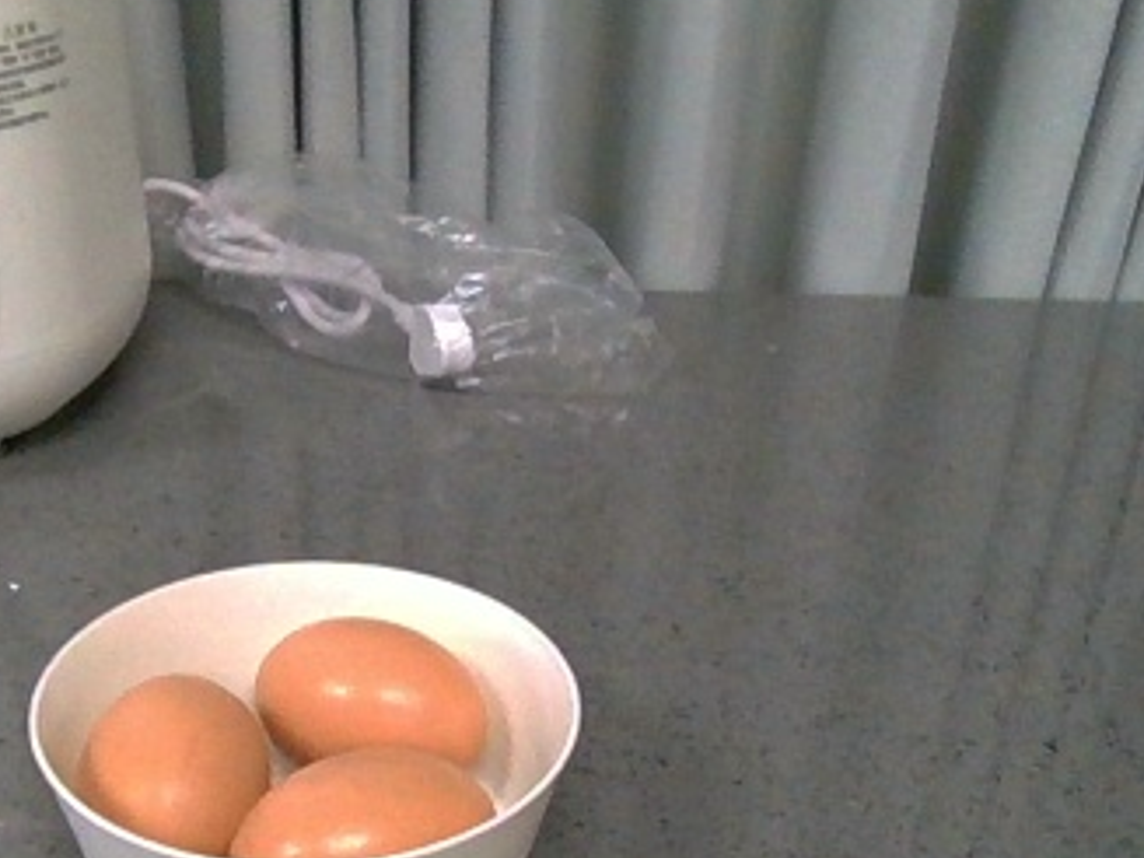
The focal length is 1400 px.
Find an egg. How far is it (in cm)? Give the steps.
Pixel: (176, 765)
Edges: (100, 719), (256, 798)
Span in pixels = √((256 - 100)² + (798 - 719)²) = 175 px
True span ≈ 4.0 cm
Depth = focal length × true span / span in pixels = 1400 × 4.0 / 175 = 32.0 cm
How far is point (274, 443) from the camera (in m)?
0.547
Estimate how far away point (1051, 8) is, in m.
0.649
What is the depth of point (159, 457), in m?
0.534
